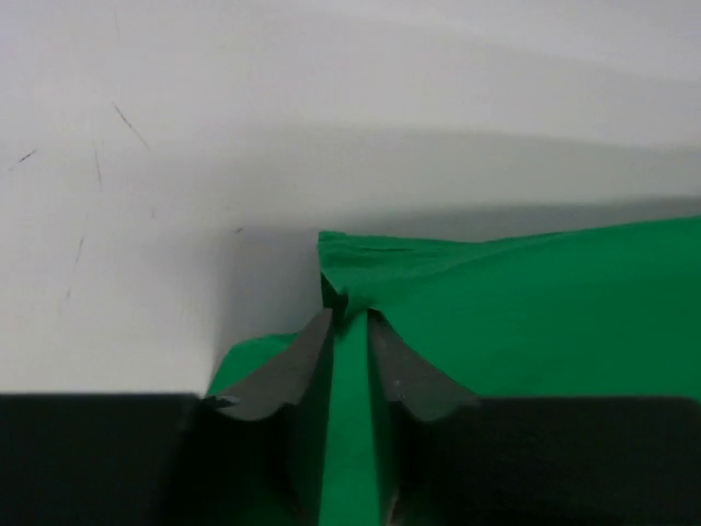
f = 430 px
- Give me the range from the camera to the point at x=18, y=206. In inches, please. No need to be exact. Tell me briefly.
- Somewhere near 12 inches.
- Give me the range from the camera to the point at x=8, y=231. In inches, please. No need to be exact. Tell me briefly.
- Somewhere near 12 inches.
- Give me the range from the camera to the point at x=565, y=287. In inches, please. No need to be exact. Tell me briefly.
- Somewhere near 12 inches.
